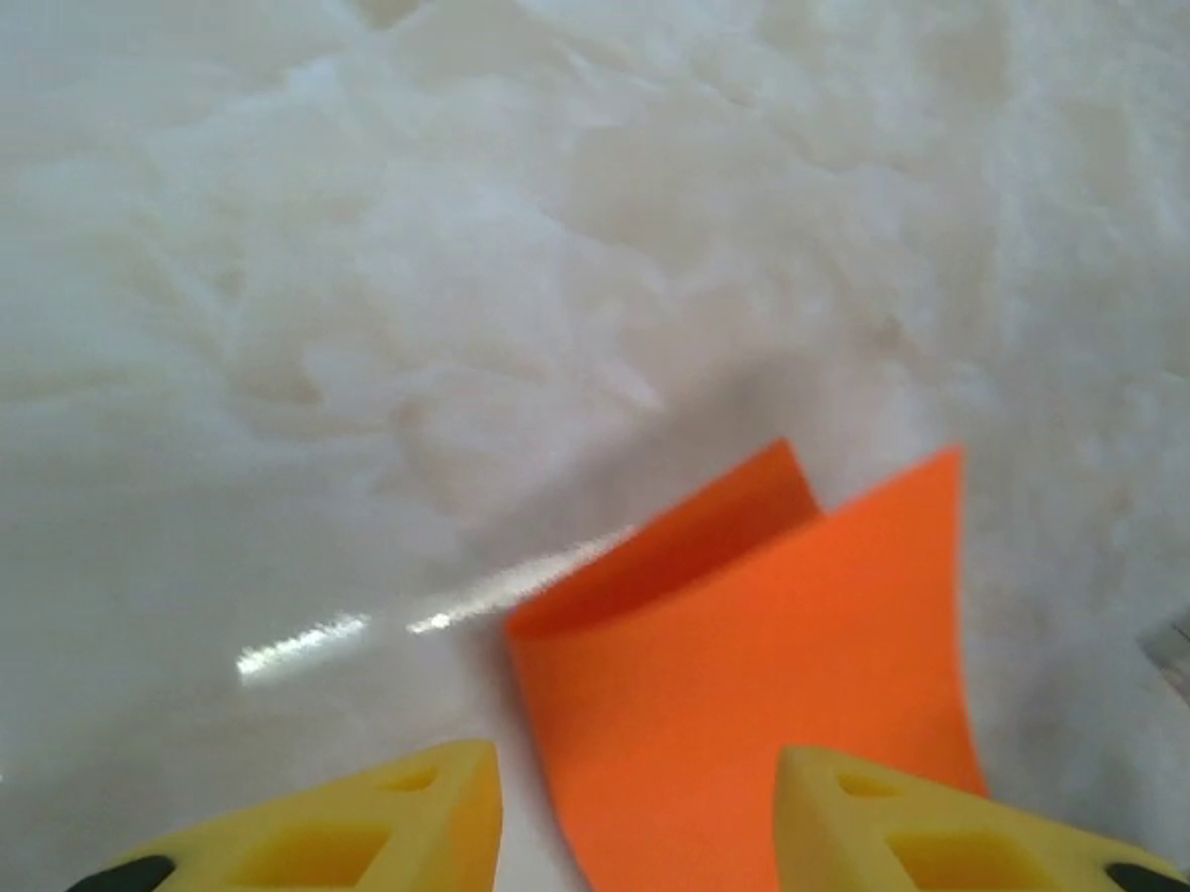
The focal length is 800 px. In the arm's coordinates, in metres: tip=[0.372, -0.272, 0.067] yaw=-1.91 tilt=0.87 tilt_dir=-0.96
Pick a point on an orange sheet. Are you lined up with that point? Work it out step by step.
Orange sheet: at (759, 624)
Where the gripper would land, going straight down: (464, 744)
Error right in the image: about 0.064 m
Error up in the image: about 0.023 m
Image right, in the arm's axes = (cos(yaw), sin(yaw)) = (cos(-1.91), sin(-1.91)) = (-0.333, -0.943)
Image up, in the arm's axes = (-sin(yaw), cos(yaw)) = (0.943, -0.333)
Move = error right * image right + error up * image up = 0.064 * (-0.333, -0.943) + 0.023 * (0.943, -0.333) = (0.000, -0.068) m
Goal = tip + move = (0.372, -0.272) + (0.000, -0.068) = (0.372, -0.340) m
Length of the move = sqrt(0.000^2 + (-0.068)^2) = 0.068 m
Lined up (within 0.02 m)? 0.068 >= 0.02, so no
